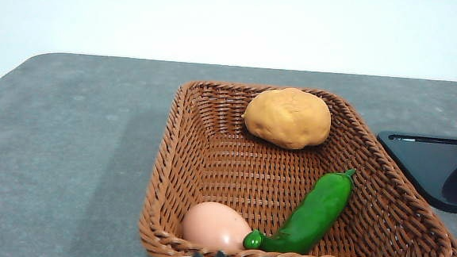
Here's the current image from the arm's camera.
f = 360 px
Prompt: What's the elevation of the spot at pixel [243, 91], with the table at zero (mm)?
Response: 60

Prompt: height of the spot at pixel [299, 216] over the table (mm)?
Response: 37

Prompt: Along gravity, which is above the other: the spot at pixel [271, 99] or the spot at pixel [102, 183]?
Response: spot at pixel [271, 99]

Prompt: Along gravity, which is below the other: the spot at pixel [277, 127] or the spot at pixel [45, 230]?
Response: spot at pixel [45, 230]

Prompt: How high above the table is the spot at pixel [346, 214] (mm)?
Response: 17

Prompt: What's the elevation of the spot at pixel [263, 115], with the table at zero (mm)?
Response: 56

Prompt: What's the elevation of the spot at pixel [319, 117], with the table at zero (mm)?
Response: 61

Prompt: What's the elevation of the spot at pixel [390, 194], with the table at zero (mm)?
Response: 53

